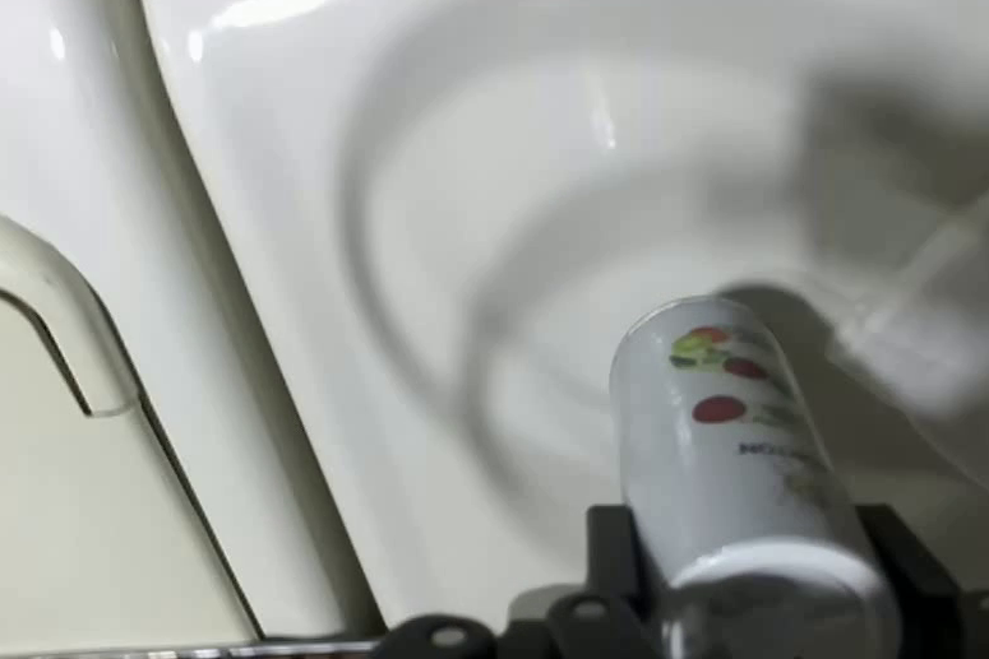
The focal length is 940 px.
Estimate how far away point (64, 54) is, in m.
0.22
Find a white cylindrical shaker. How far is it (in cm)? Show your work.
Position in the image: (710, 431)
Edges: (646, 559), (836, 477)
Span in pixels = sqrt((836 - 646)**2 + (559 - 477)**2) = 207 px
Physical span ~ 3.5 cm
Distance from the camera = focal length * physical span / span in pixels = 940 * 3.5 / 207 = 15.9 cm
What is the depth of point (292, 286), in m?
0.26
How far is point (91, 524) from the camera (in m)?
0.29
